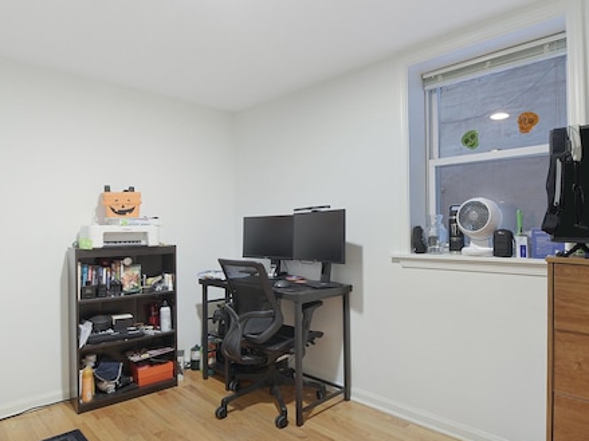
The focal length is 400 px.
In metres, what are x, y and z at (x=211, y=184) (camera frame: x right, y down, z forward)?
(-0.78, -0.34, 3.95)

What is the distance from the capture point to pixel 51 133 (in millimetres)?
3122

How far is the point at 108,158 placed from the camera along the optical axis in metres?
3.37

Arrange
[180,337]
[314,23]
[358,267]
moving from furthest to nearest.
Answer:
[180,337] → [358,267] → [314,23]

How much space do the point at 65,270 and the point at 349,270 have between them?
6.93 ft

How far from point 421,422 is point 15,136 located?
3.33 meters

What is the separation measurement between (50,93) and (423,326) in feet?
10.2

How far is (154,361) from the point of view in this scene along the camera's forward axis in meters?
3.30

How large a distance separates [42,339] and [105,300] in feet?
1.69

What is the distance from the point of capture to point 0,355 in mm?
2865

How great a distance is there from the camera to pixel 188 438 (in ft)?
7.95

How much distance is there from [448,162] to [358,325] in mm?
1307

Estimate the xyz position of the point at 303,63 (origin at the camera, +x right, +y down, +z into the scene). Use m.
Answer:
(0.08, -1.11, 2.87)

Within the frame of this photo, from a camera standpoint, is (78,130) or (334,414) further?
(78,130)

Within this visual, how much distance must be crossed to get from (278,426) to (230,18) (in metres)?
2.43

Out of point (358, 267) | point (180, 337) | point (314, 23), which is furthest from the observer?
point (180, 337)

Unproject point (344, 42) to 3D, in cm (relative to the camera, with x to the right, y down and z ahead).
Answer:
(32, -112, 252)

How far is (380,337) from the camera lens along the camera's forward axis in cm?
272

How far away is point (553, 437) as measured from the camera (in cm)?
146

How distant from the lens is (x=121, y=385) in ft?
10.2

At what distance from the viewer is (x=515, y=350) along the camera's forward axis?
6.66 feet

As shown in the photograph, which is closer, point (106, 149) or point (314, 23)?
point (314, 23)

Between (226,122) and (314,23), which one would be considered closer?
(314,23)
